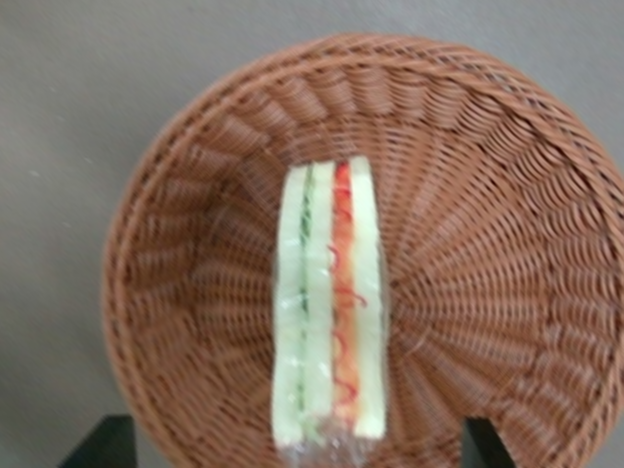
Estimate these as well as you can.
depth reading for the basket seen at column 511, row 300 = 32.5 centimetres
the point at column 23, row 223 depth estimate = 36.0 centimetres
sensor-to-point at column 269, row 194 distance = 32.9 centimetres
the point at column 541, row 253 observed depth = 32.1 centimetres
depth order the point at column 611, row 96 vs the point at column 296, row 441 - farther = The point at column 611, row 96
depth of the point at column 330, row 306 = 25.3 centimetres
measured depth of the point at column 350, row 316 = 25.1 centimetres
